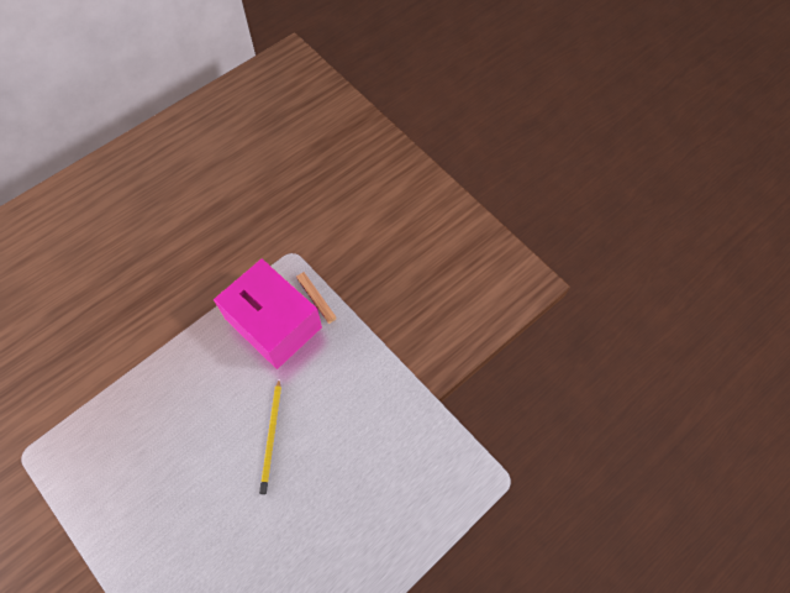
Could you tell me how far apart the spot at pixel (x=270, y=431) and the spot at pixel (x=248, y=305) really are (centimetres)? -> 13.1
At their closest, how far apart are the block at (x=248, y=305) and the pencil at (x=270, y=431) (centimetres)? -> 1.2
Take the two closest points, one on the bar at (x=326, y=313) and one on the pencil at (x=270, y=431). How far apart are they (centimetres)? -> 8.1
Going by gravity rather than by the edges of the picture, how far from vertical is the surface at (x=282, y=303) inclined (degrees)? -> 90
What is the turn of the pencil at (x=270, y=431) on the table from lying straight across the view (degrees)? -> 87
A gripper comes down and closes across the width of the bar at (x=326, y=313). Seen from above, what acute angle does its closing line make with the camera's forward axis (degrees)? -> 55
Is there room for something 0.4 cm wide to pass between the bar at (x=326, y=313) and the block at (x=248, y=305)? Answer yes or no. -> Yes.
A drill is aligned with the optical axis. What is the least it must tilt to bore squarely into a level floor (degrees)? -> 25
